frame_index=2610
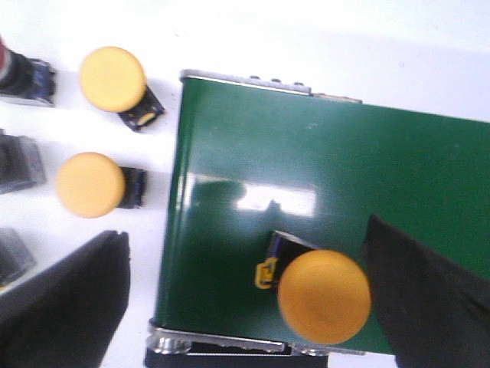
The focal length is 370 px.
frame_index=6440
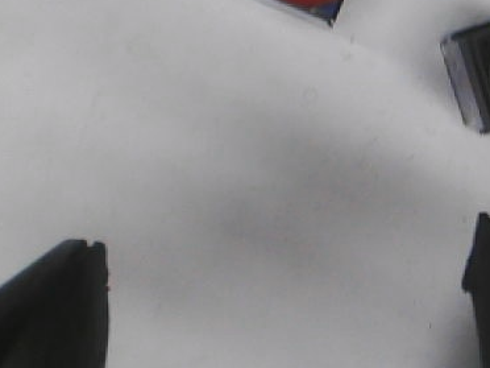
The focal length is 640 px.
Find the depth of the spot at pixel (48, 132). 252 mm
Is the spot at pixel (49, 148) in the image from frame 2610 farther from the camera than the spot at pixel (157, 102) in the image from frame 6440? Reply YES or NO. YES
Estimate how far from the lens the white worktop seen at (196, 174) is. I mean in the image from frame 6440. 251 mm
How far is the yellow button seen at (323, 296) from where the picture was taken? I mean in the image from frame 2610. 150 mm
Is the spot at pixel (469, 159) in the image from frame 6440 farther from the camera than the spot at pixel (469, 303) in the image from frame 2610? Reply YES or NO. YES
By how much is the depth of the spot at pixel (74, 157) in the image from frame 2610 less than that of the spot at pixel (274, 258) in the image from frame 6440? 36 mm
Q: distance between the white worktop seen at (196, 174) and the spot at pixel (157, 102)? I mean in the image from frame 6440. 32 mm
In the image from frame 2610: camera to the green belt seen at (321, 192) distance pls 231 mm
